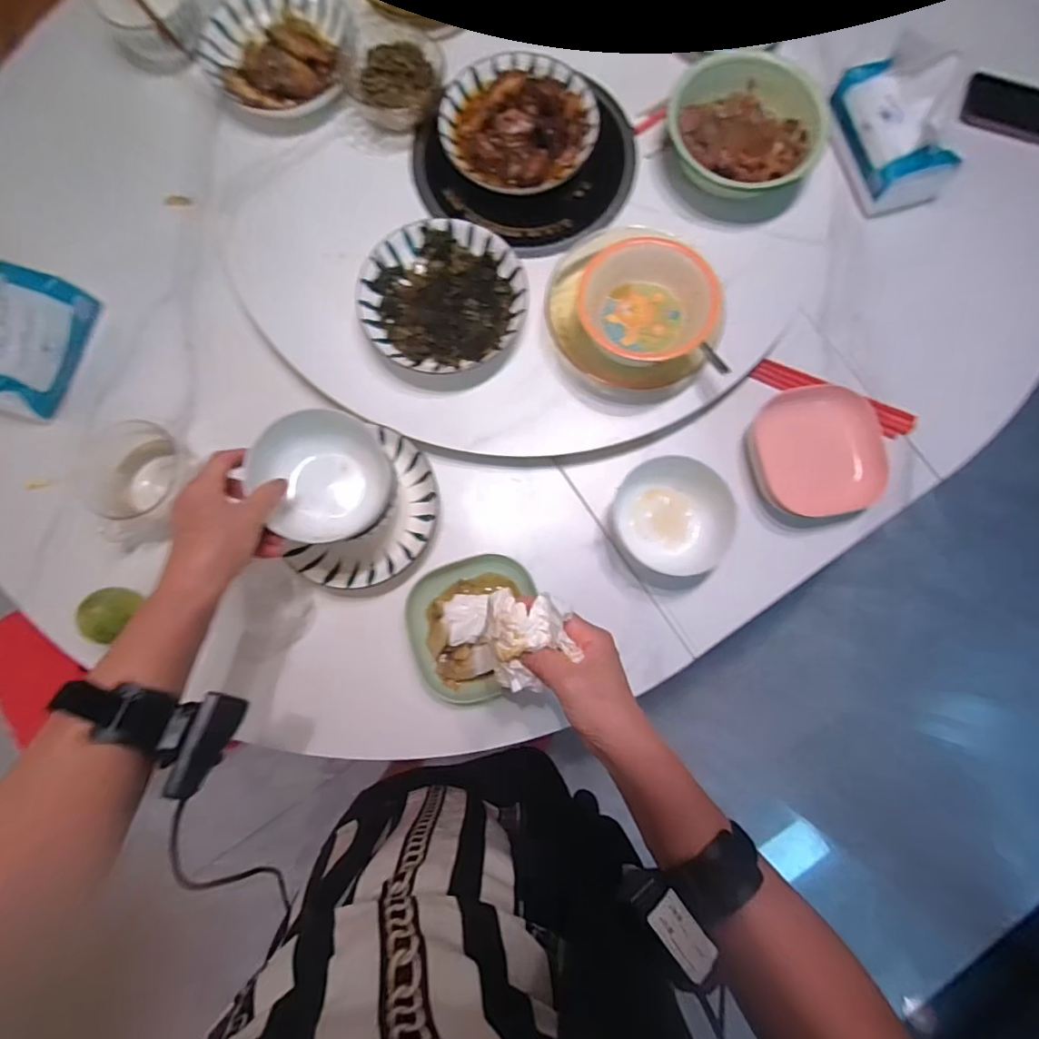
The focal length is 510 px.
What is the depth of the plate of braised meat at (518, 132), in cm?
59.7
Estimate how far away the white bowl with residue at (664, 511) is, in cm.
56.3
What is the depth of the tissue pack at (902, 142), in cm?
61.3
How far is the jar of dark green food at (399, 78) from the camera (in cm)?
60.8
